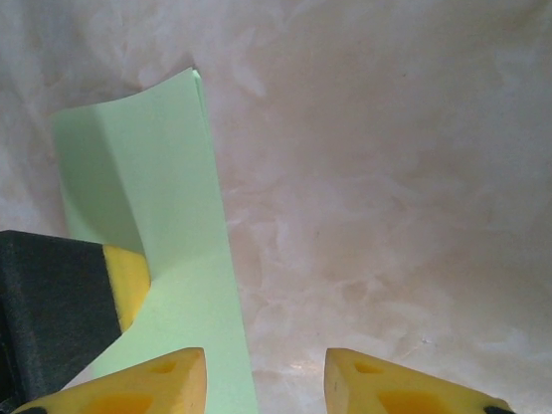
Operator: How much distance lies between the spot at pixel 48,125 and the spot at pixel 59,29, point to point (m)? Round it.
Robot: Close to 0.05 m.
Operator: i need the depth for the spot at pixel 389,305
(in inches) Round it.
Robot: Roughly 5 in.
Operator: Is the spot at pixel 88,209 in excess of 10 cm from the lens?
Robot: yep
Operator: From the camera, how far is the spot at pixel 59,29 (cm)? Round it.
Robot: Roughly 21 cm from the viewpoint.
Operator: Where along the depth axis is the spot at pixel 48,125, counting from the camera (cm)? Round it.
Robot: 23 cm from the camera.
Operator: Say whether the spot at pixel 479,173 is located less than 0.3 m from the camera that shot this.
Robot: yep
